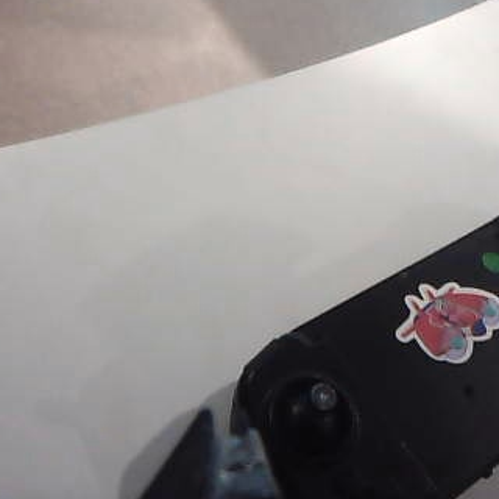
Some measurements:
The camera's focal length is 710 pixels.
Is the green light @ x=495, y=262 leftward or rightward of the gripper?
Right.
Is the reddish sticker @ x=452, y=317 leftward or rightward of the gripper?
Right.
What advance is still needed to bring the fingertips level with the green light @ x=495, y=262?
193 mm.
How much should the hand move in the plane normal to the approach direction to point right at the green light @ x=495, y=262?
Right by 101 mm, then down by 119 mm.
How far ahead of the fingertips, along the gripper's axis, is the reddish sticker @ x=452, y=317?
163 mm.
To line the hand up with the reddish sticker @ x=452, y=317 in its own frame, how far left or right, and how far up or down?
Right by 77 mm, then down by 124 mm.
